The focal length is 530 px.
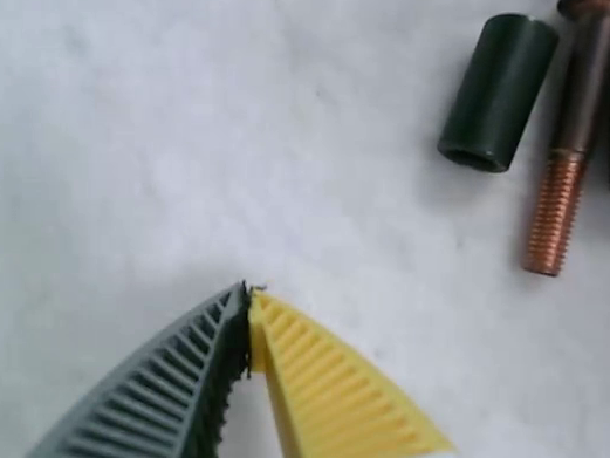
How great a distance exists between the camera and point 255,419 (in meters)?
0.141

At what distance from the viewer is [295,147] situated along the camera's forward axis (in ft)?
0.482

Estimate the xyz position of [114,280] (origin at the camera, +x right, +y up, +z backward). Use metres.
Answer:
(-0.055, -0.015, -0.151)

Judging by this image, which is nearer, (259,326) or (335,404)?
(335,404)

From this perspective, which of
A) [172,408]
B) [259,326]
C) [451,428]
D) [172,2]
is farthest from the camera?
[172,2]

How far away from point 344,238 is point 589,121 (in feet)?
0.212

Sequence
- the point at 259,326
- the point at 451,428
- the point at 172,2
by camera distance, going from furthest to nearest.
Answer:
1. the point at 172,2
2. the point at 451,428
3. the point at 259,326

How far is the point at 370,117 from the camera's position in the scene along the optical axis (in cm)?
14.5

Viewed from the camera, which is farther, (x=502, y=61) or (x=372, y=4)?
(x=372, y=4)

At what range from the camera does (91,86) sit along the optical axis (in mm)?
159

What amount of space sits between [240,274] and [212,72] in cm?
6.0

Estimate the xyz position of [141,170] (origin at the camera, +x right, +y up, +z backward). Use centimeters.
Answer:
(-4.8, 1.7, -15.3)

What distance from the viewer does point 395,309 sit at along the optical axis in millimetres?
139

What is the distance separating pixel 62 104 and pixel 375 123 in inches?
3.75

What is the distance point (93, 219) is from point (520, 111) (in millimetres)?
119

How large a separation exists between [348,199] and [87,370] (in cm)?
8.8

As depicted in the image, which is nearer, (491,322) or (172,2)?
(491,322)

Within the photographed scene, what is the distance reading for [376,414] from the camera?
89mm

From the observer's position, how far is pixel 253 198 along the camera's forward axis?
147 mm

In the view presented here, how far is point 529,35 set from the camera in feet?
0.412

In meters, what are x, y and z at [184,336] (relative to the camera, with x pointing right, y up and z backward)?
(-0.024, -0.022, -0.107)

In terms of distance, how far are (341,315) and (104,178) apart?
3.15 inches

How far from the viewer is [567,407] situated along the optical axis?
5.13 inches
